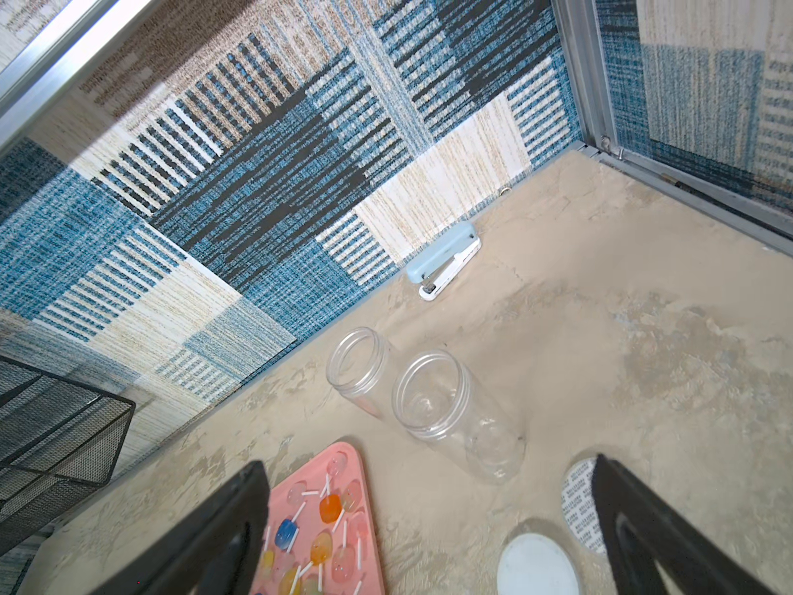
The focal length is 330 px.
Query: How far to the left or right of where the gripper is pointing is the jar at pixel (x=453, y=422)? Round it.
Result: Right 1 centimeter
Query: How much left-right adjustment before the fingers are lined up with the white disc at pixel (x=535, y=568)? Round it.
Result: Right 7 centimeters
Query: Along the approach axis only, how far from the fingertips to the pink tray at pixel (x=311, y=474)? Round it.
Result: 19 centimeters
